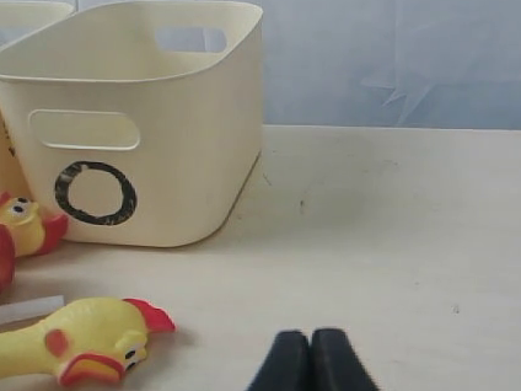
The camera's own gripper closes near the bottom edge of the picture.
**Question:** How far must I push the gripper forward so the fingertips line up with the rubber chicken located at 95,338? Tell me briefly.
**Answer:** Roughly 0.202m ahead of the tips.

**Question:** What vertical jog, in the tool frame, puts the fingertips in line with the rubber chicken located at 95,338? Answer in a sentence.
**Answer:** Shift 0.119m down.

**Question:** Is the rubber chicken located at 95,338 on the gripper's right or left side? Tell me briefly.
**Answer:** Left for the rubber chicken located at 95,338.

